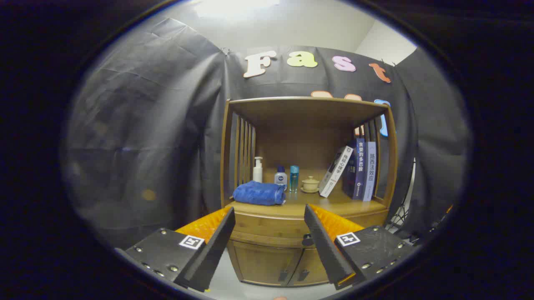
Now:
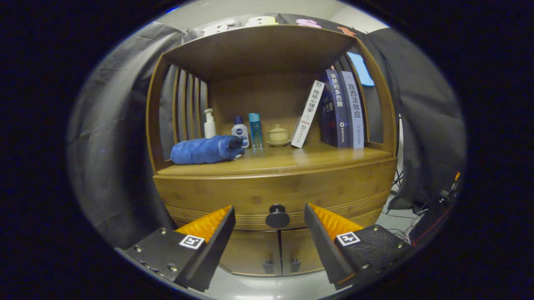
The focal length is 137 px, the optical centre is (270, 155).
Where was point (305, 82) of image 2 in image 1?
[337, 138]
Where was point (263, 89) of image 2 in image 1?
[303, 142]
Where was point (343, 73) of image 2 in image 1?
[368, 143]
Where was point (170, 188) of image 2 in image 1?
[235, 220]
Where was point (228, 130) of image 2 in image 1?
[271, 175]
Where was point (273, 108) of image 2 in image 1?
[309, 159]
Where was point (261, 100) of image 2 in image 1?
[300, 151]
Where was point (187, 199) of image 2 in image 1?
[248, 228]
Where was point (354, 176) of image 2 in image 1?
[357, 222]
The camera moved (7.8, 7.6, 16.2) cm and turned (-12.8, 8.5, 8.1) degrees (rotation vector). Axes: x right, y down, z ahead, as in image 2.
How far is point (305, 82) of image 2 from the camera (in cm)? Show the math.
Match in image 1: (337, 138)
Lens distortion: too large to triangulate
Depth by eye ≈ 52.9 cm
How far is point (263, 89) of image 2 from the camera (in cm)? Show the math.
Match in image 1: (303, 142)
Lens distortion: too large to triangulate
Depth by eye ≈ 54.7 cm
